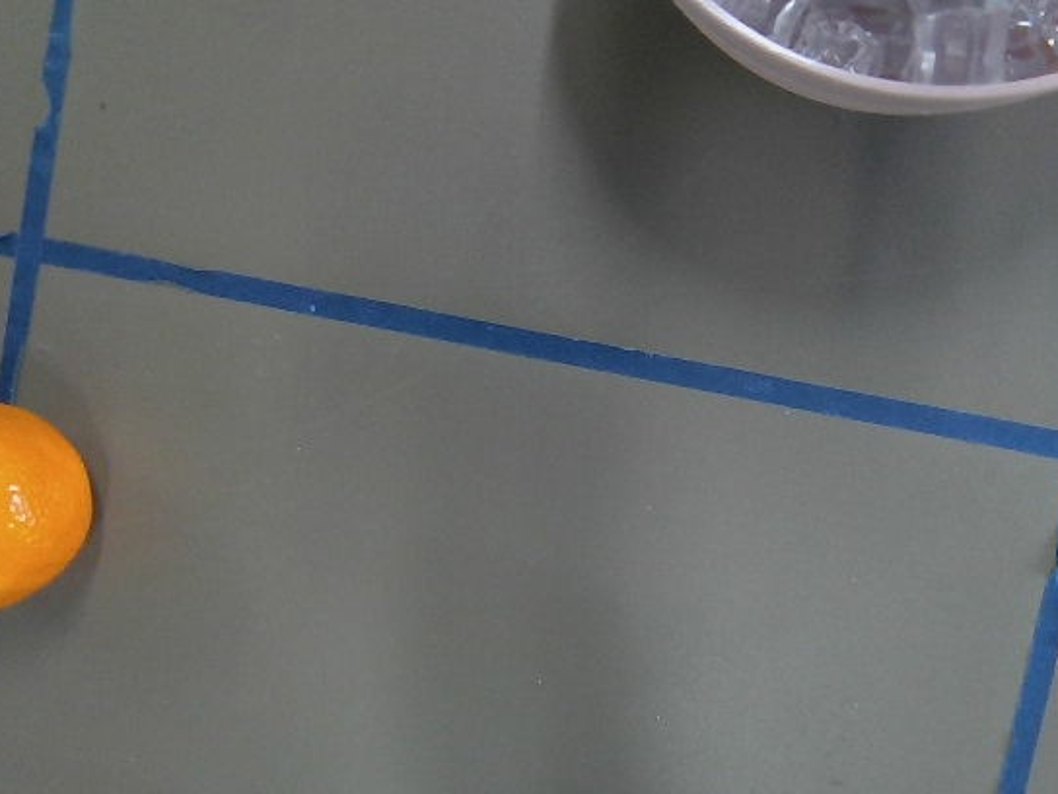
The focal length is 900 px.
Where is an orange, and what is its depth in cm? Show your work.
Location: (39, 508)
Edges: (39, 417), (39, 588)
Size in pixels = 588 - 417 = 171 px
Real size: about 6.2 cm
Distance = focal length * real size / size in pixels = 900 * 6.2 / 171 = 32.6 cm
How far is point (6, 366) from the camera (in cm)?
34.5
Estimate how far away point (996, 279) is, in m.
0.318
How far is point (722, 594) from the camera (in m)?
0.332
